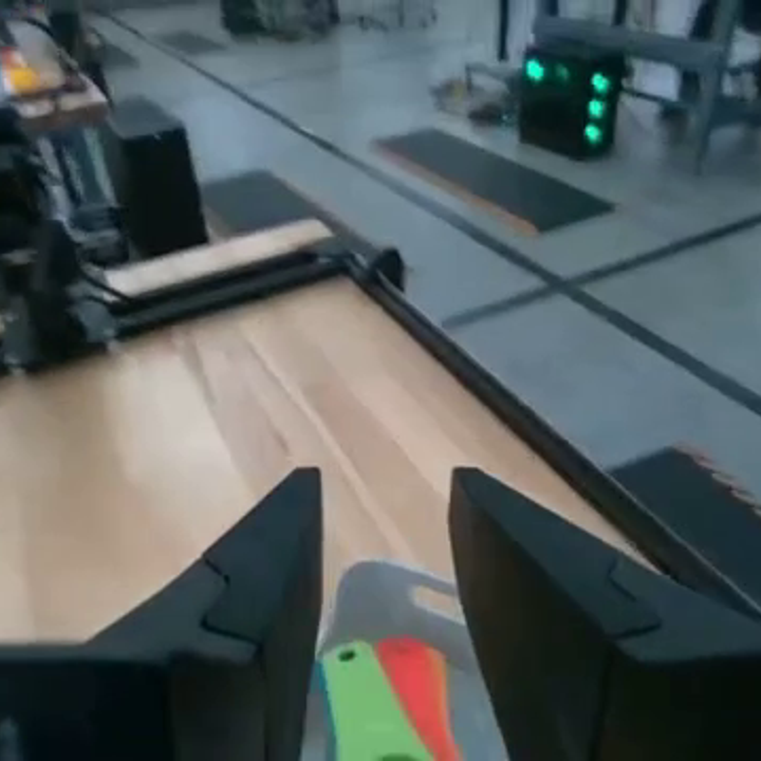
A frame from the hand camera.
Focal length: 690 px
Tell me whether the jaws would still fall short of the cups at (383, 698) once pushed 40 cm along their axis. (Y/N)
N.

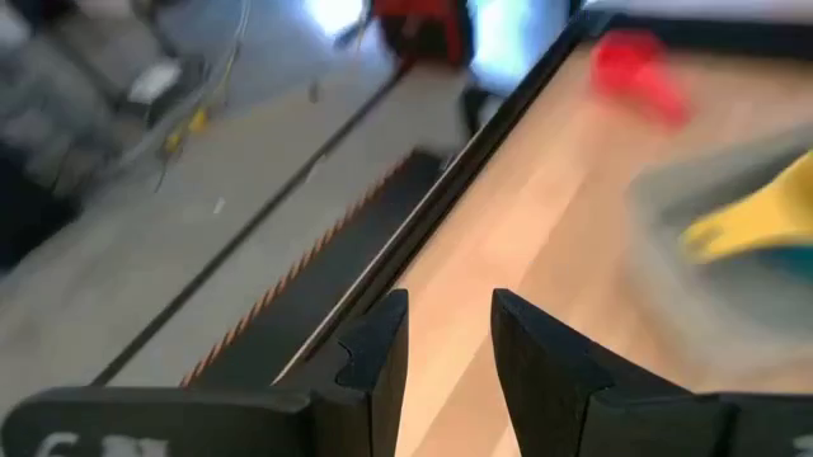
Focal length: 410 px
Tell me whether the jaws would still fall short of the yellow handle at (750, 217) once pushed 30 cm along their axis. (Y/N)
N.

